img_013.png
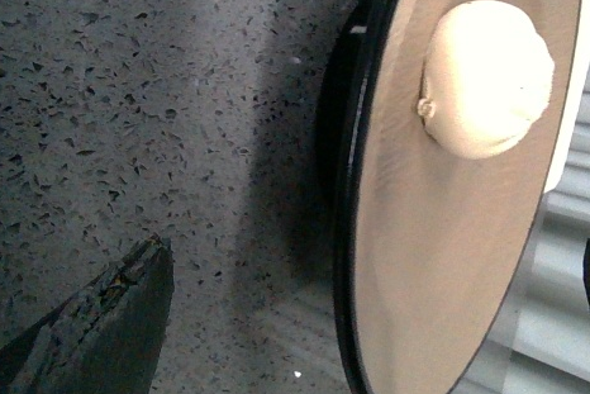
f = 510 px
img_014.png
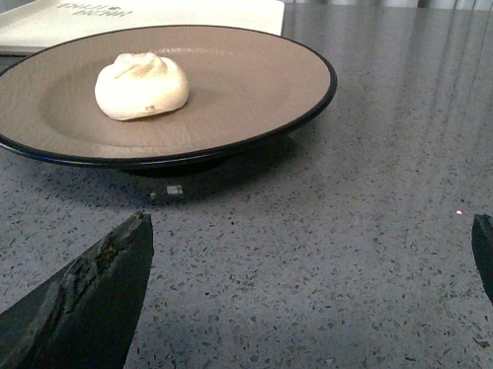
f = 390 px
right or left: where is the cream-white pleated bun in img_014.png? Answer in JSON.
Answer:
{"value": "left"}
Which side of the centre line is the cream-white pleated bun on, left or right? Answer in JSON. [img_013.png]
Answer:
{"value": "right"}
